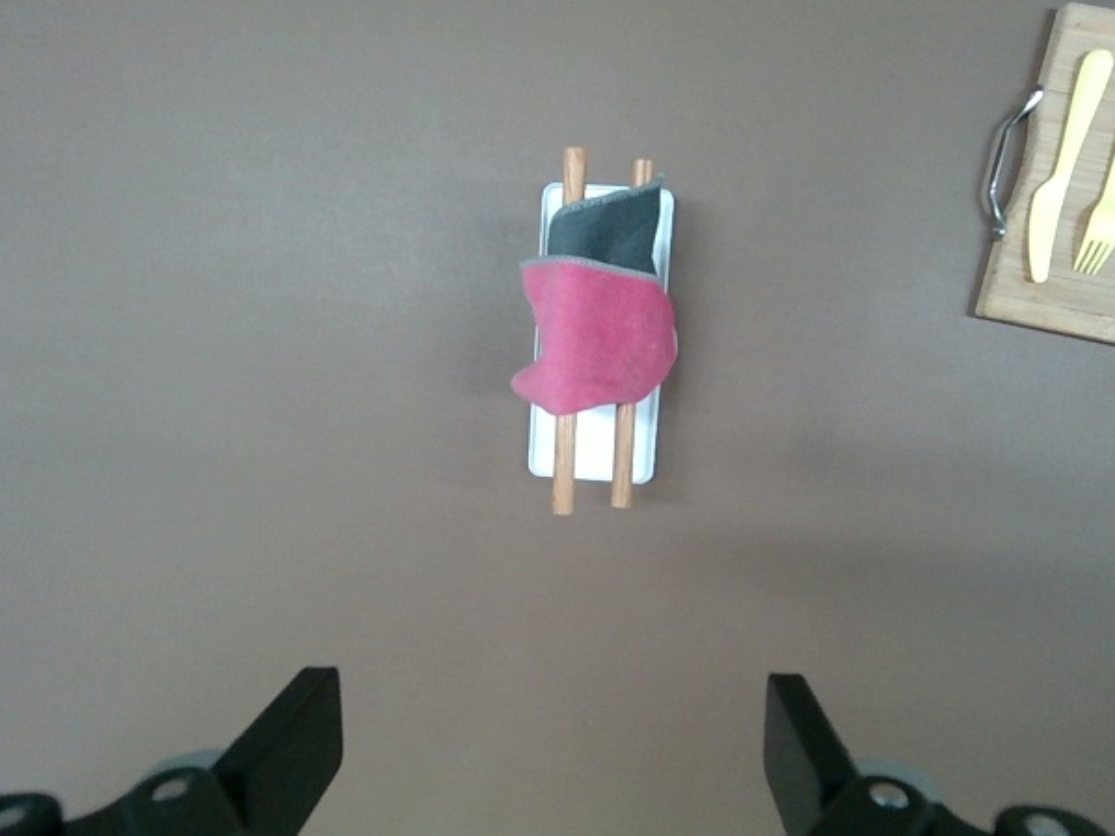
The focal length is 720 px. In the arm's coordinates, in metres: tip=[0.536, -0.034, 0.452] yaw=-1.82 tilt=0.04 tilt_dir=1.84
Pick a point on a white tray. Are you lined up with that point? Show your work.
White tray: pixel (589, 464)
Going straight down, the gripper lands at: (609, 458)
Error right in the image: about -0.016 m
Error up in the image: about -0.004 m
Image right, in the arm's axes = (cos(yaw), sin(yaw)) = (cos(-1.82), sin(-1.82)) = (-0.247, -0.969)
Image up, in the arm's axes = (-sin(yaw), cos(yaw)) = (0.969, -0.247)
Move = error right * image right + error up * image up = -0.016 * (-0.247, -0.969) + (-0.004) * (0.969, -0.247) = (0.000, 0.016) m
Target = tip + move = (0.536, -0.034) + (0.000, 0.016) = (0.536, -0.018) m
Distance to move = sqrt(0.000^2 + 0.016^2) = 0.016 m
Lined up (within 0.02 m)? 0.016 < 0.02, so yes
